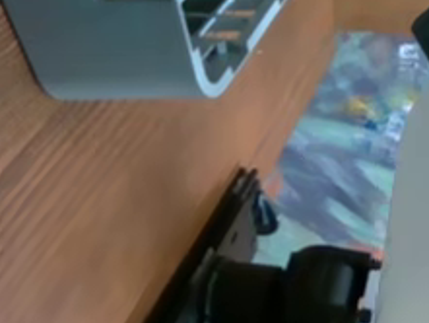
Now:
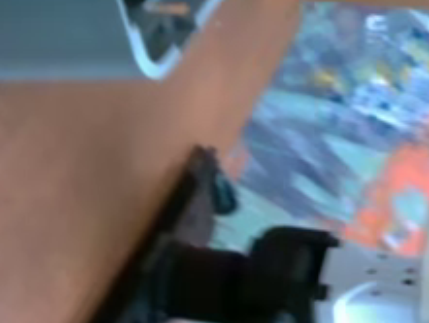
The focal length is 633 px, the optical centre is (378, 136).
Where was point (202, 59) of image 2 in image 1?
[248, 83]
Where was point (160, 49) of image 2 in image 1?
[218, 71]
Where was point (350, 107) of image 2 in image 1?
[383, 134]
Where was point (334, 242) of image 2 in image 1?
[377, 264]
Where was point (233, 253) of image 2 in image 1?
[276, 269]
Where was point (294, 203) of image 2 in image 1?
[327, 228]
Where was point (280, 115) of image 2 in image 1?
[314, 142]
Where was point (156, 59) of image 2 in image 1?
[214, 79]
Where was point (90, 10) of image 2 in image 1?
[157, 34]
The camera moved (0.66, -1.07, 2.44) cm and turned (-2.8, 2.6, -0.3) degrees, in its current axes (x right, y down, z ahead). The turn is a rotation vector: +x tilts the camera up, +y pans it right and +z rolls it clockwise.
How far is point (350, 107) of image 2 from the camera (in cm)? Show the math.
Match in image 1: (383, 134)
Lens distortion: small
Corrected for the turn = (383, 134) rotated by (2.8, -2.6, 0.3) degrees = (354, 103)
Shift in x = 354 − 350 = 4 px, too small to triangulate
Depth by eye ≈ 117.0 cm
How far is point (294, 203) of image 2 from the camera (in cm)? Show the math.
Match in image 1: (327, 228)
Lens distortion: small
Corrected for the turn = (327, 228) rotated by (2.8, -2.6, 0.3) degrees = (298, 197)
Shift in y = 197 − 203 = -6 px, too small to triangulate
Depth by eye ≈ 120.7 cm
